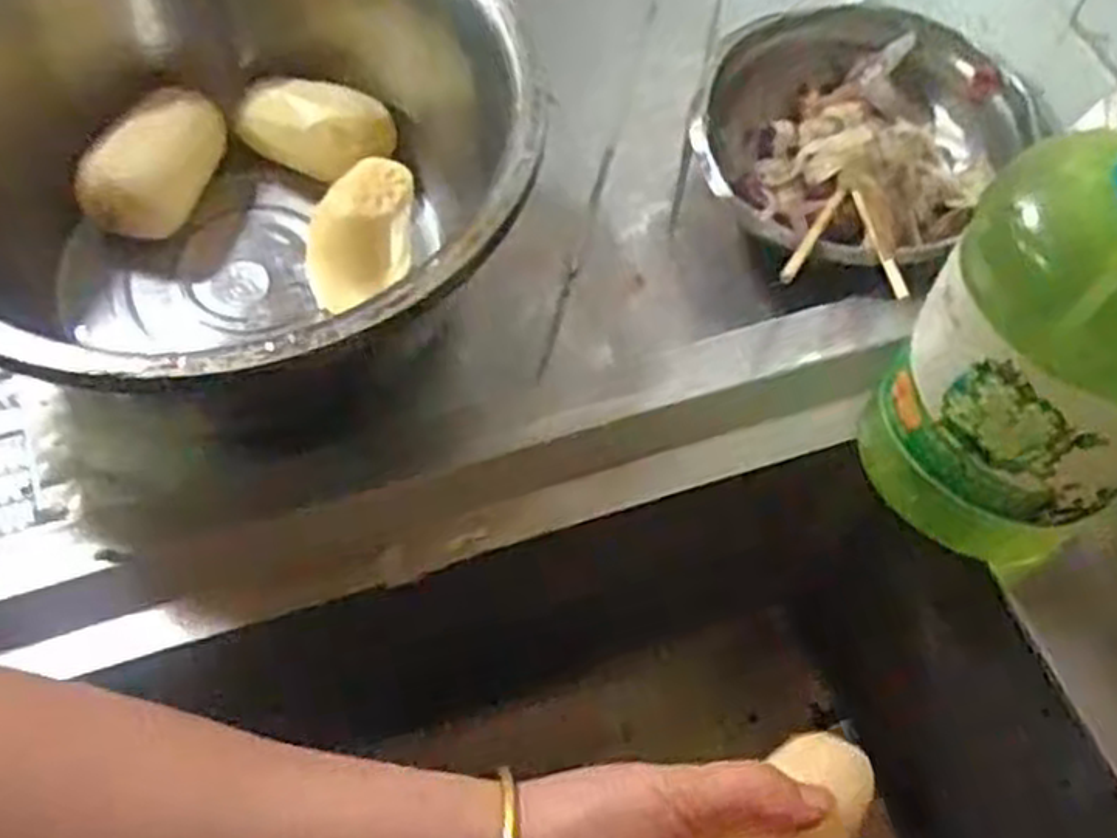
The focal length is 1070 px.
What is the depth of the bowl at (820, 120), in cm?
65.0
